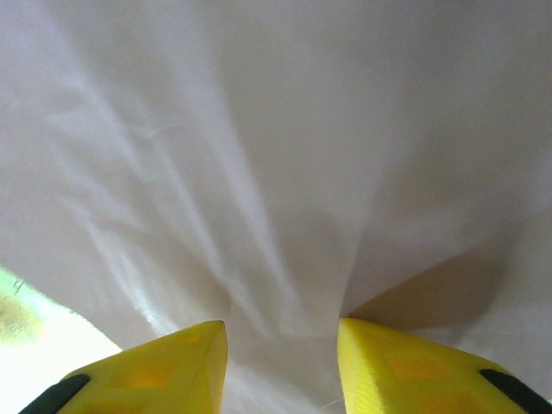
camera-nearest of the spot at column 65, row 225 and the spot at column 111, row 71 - the spot at column 111, row 71
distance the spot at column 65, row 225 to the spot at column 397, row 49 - 10 centimetres
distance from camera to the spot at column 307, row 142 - 7 centimetres
